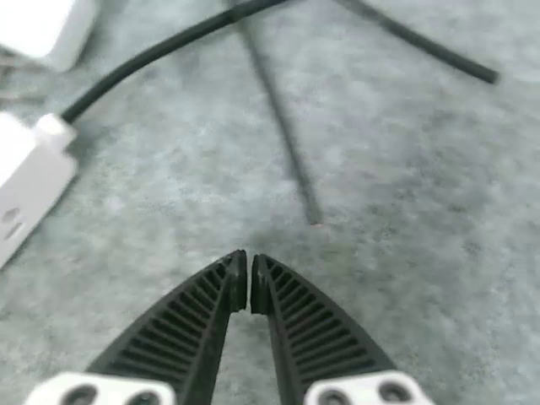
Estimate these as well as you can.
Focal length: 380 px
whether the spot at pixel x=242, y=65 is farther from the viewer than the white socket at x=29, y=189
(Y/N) Y
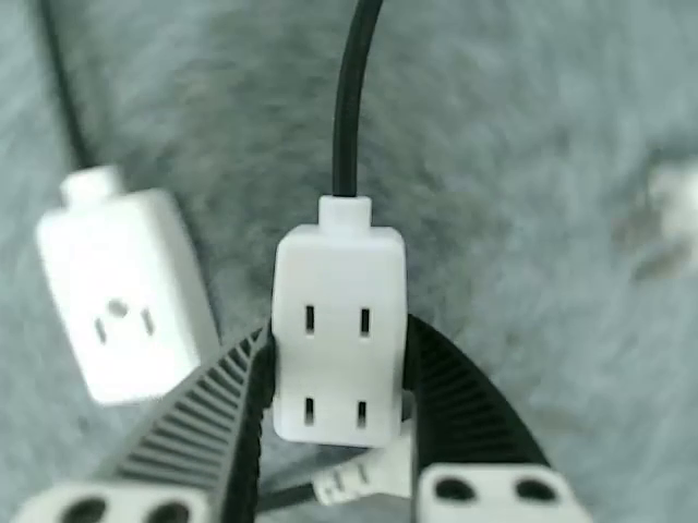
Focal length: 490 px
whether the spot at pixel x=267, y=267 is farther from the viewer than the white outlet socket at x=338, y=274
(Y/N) Y
